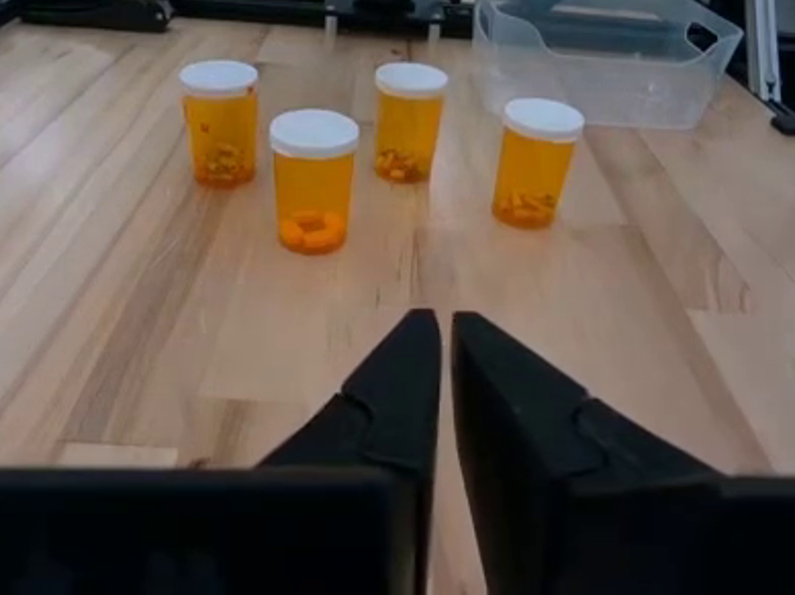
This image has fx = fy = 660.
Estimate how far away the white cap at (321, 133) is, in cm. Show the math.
Physical size: about 4.5 cm
Edges: (270, 133), (358, 133)
Size in pixels = 358 - 270 = 88 px
Distance = focal length * physical size / size in pixels = 660 * 4.5 / 88 = 33.8 cm
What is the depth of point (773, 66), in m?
0.654
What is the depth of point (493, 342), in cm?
9.2
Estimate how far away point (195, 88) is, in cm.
38.6
